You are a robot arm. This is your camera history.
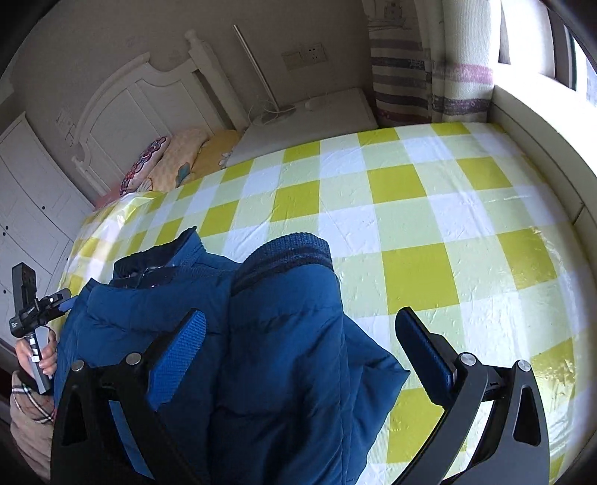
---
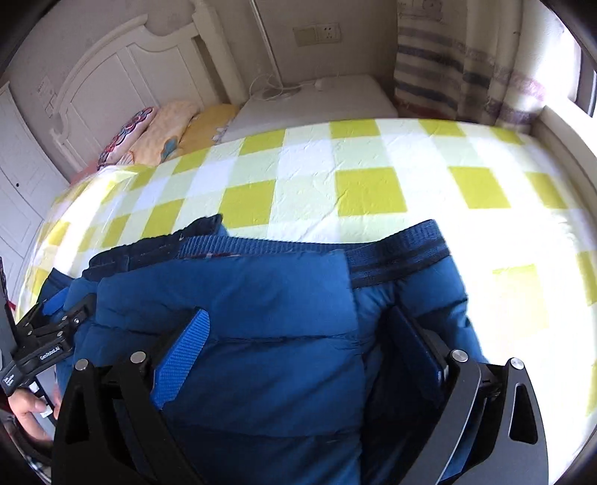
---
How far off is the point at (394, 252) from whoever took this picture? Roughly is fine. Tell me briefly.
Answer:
Around 11 cm.
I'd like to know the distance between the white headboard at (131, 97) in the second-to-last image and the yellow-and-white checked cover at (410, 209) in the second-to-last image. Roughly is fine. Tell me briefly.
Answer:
roughly 135 cm
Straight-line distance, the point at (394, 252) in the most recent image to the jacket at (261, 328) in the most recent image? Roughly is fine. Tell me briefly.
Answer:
Approximately 7 cm.
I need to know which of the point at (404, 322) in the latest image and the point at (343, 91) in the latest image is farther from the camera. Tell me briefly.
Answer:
Farther: the point at (343, 91) in the latest image
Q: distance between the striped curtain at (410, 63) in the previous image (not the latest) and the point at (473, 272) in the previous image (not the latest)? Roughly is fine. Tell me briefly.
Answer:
Approximately 59 cm.
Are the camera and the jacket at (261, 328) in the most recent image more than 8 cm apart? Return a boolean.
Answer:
True
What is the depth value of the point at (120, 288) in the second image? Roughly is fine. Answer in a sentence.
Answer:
The point at (120, 288) in the second image sits about 12 cm away.
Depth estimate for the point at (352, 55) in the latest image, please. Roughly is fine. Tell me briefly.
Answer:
Around 62 cm.
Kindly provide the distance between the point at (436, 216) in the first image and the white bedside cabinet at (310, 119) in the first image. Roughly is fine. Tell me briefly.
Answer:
Somewhere around 66 cm.
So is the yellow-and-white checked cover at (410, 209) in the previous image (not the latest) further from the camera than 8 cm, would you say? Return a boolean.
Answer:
True
